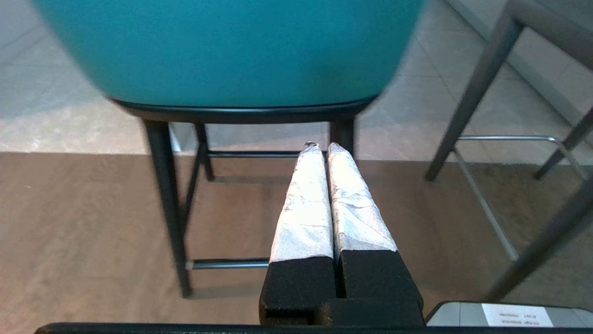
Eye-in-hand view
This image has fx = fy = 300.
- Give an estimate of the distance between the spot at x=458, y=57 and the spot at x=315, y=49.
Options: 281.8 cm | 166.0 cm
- 166.0 cm
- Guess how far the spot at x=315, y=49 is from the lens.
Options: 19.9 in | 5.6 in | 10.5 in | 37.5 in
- 10.5 in
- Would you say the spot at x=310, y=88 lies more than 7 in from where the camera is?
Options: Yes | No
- Yes
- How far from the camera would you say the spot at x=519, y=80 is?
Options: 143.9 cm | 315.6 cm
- 143.9 cm
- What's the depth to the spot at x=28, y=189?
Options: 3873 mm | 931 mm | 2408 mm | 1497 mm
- 931 mm
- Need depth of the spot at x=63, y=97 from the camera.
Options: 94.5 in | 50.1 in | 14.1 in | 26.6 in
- 50.1 in
